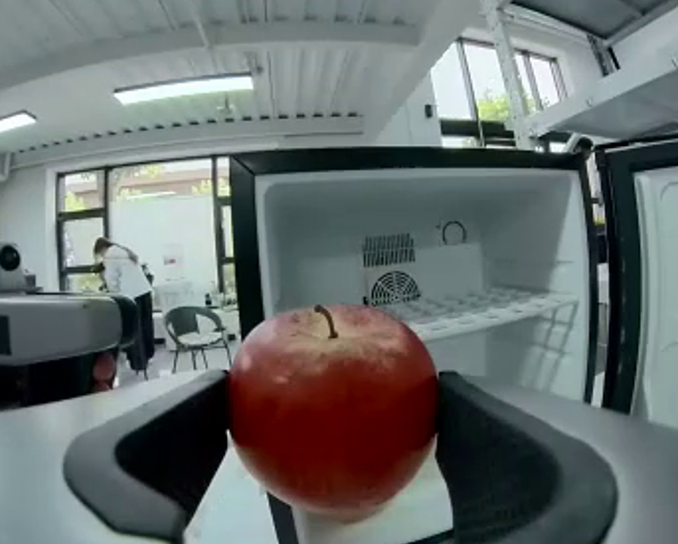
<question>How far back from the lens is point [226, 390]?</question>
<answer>0.11 m, roughly.</answer>
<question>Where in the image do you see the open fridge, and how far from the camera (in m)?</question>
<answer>[406, 264], 0.48 m</answer>
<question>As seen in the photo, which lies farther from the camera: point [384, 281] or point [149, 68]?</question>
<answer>That's point [149, 68].</answer>
